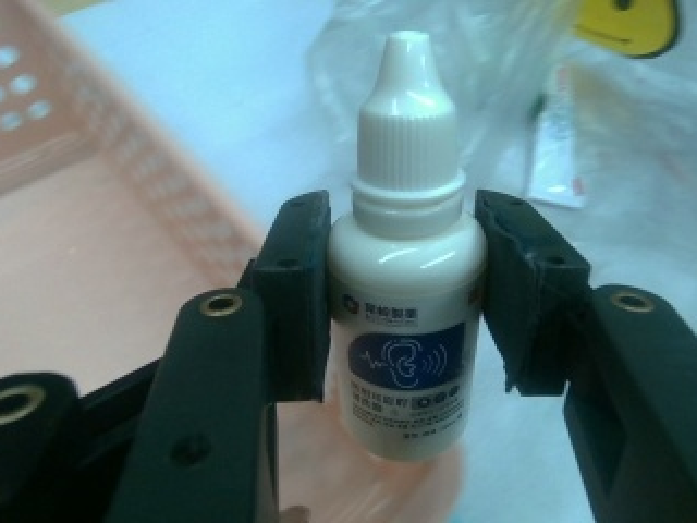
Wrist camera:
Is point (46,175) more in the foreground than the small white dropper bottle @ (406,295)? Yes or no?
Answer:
no
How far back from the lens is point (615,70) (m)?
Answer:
roughly 0.353 m
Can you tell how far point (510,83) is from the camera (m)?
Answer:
roughly 0.310 m
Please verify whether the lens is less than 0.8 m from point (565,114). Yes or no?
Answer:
yes
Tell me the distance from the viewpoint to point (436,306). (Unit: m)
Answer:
roughly 0.093 m
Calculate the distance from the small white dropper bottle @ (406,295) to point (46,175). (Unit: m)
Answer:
roughly 0.253 m
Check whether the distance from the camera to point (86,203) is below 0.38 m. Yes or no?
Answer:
yes
